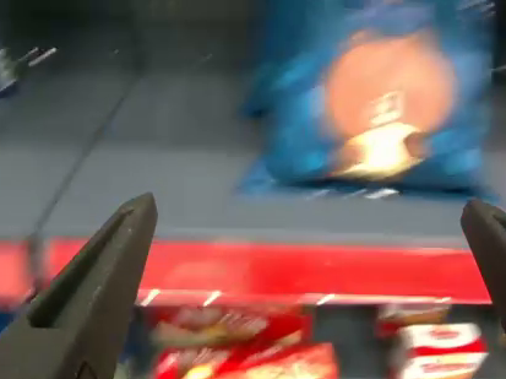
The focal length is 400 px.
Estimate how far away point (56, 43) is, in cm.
48.4
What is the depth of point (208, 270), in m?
0.28
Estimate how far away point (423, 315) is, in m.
0.60
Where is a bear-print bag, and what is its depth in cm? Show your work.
Position in the image: (379, 122)
Opposite edges: (274, 88), (486, 97)
Apparent span = sqrt((486 - 274)^2 + (97 - 88)^2) = 212 px
Physical span: about 14.6 cm
Depth = focal length * physical span / apparent span = 400 * 14.6 / 212 = 27.5 cm
